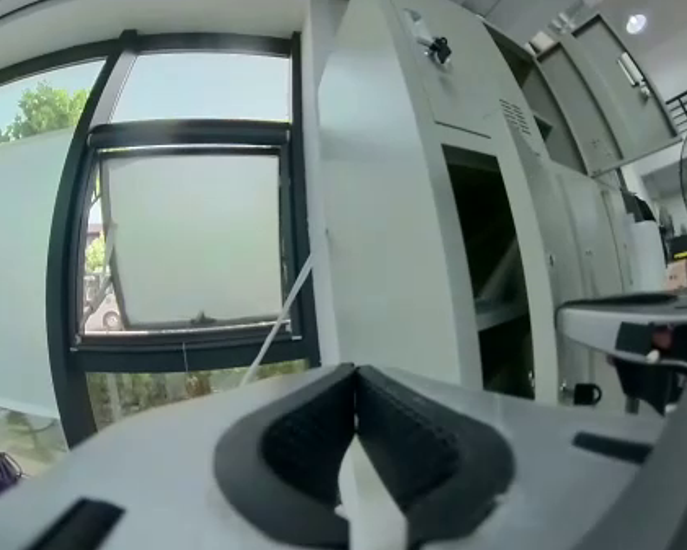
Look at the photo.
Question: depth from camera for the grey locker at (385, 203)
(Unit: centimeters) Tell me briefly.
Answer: I'd say 32.6 centimeters.

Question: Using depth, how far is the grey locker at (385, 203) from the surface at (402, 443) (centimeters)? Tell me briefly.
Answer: Estimated: 29.6 centimeters.

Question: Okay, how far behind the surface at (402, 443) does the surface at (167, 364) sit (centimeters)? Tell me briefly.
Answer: That's about 63.0 centimeters.

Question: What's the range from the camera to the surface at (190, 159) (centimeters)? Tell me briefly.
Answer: Close to 85.4 centimeters.

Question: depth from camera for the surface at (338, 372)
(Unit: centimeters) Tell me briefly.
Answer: Maybe 10.4 centimeters.

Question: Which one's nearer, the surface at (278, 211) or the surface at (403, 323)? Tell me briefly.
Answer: The surface at (403, 323) sits closer.

